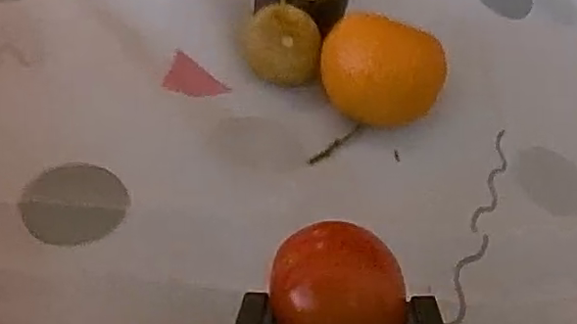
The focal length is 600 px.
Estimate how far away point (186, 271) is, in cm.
15.0
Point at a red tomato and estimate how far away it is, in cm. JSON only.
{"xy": [338, 290], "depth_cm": 11.3}
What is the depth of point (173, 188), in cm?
16.6
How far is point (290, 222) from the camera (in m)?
0.168
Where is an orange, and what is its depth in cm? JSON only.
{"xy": [381, 69], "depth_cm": 18.2}
